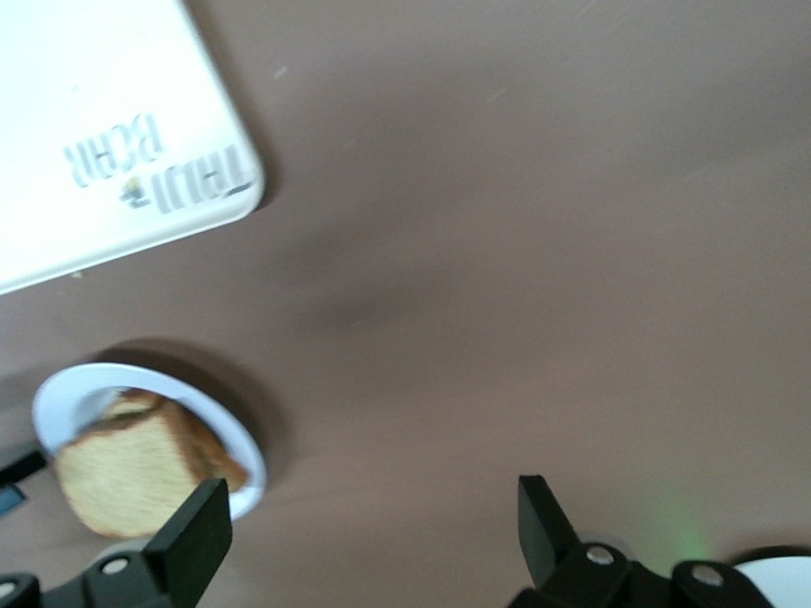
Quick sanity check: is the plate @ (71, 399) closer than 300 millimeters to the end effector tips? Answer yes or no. no
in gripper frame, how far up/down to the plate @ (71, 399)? 56 millimeters down
